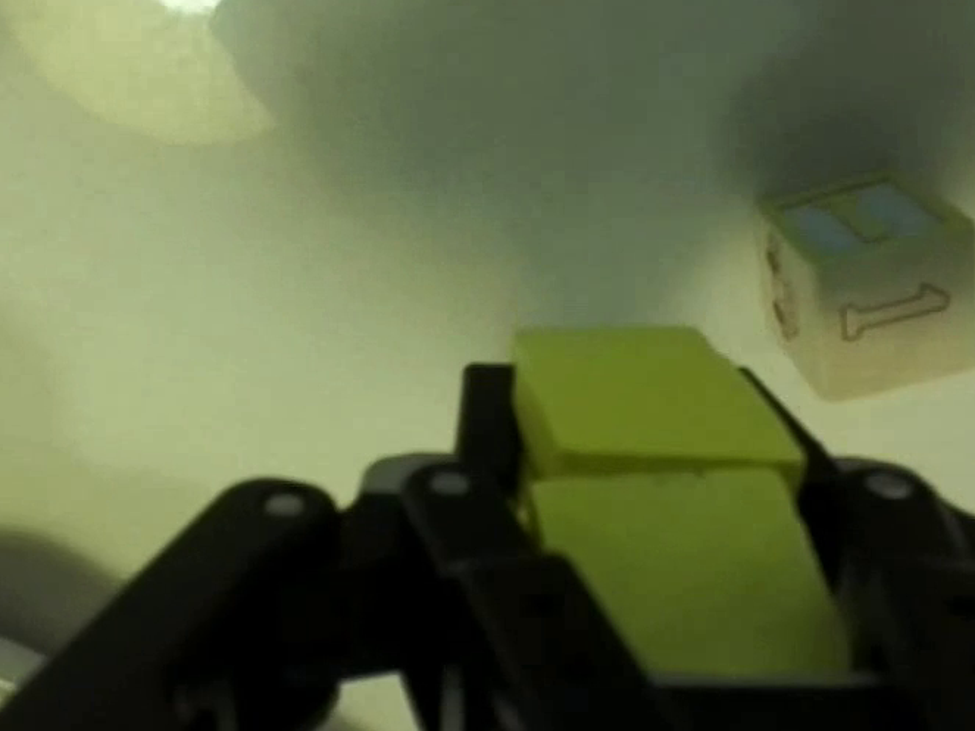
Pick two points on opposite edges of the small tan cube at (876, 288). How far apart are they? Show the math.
Real size ≈ 4.0 cm
Endpoints: (853, 181), (899, 388)
Size in pixels = √((899 − 853)² + (388 − 181)²) = 212 px
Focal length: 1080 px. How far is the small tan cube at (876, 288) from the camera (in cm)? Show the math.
Distance from the camera = focal length × real size / size in pixels = 1080 × 4.0 / 212 = 20.4 cm
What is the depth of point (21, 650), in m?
0.245
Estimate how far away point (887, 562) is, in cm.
10.6
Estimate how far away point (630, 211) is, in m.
0.212
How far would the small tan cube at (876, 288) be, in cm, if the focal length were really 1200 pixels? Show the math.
Distance from the camera = focal length × real size / size in pixels = 1200 × 4.0 / 212 = 22.6 cm
